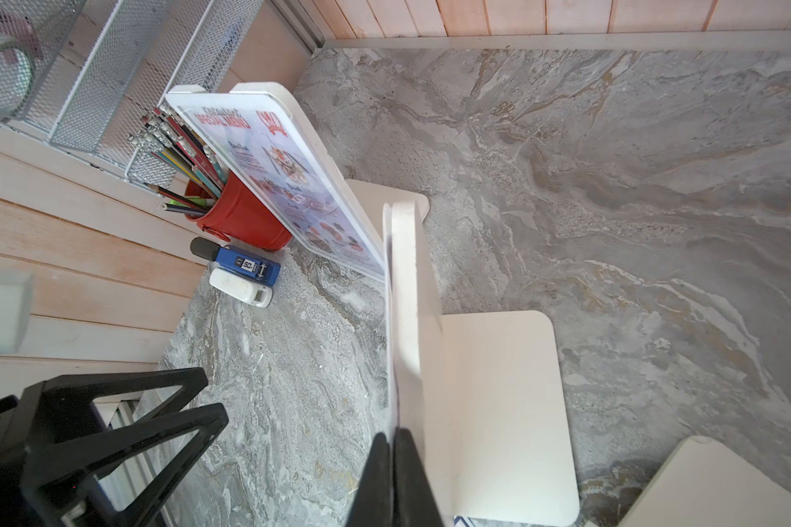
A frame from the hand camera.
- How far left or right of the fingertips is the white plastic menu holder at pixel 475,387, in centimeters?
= right by 7
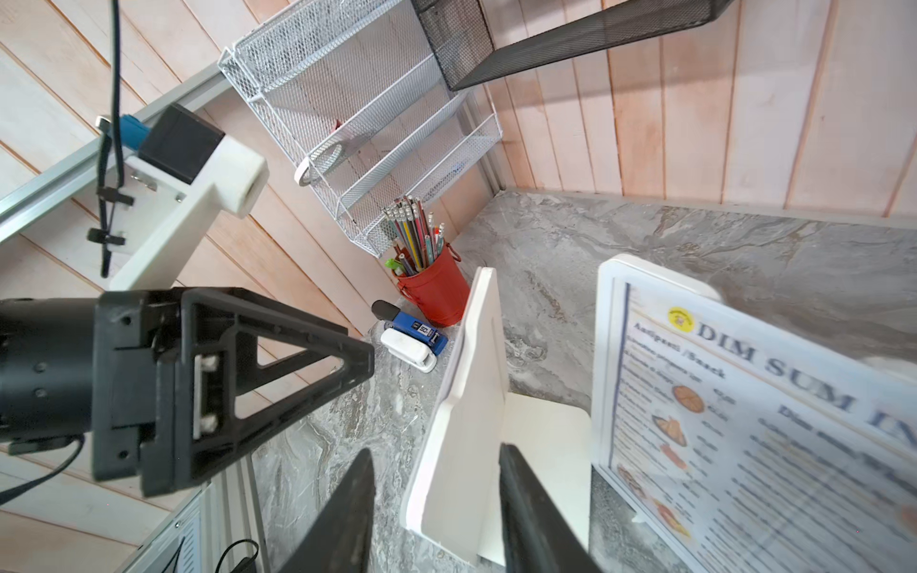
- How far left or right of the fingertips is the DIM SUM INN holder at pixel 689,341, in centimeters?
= right by 13
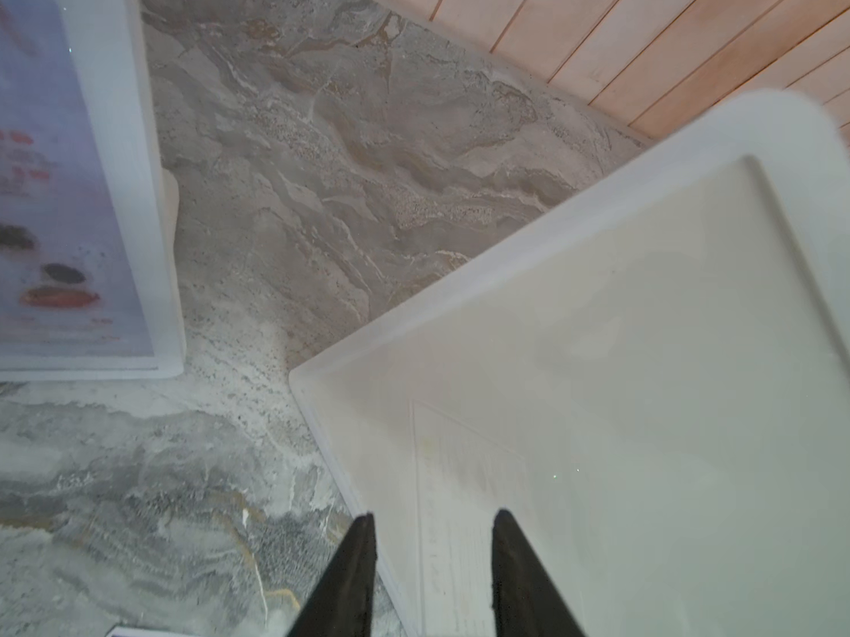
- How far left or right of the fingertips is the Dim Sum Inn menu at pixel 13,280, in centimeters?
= left by 13
